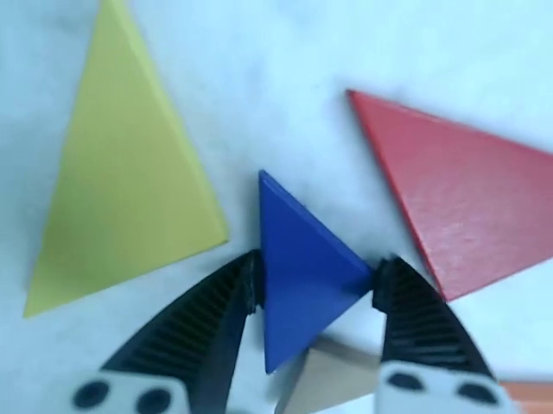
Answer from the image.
[INFO] the large yellow triangle near [121, 182] depth value: 10.7 centimeters
[INFO] the surface at [471, 176] camera depth: 10.1 centimeters
[INFO] depth order the surface at [96, 310] vs the surface at [479, 57] - farther: the surface at [96, 310]
[INFO] measured depth of the red triangle near [467, 207]: 10.4 centimeters
[INFO] extra depth of the blue triangle near [302, 258] over the surface at [443, 398]: 4.0 centimeters
[INFO] distance from camera to the surface at [128, 159]: 10.5 centimeters
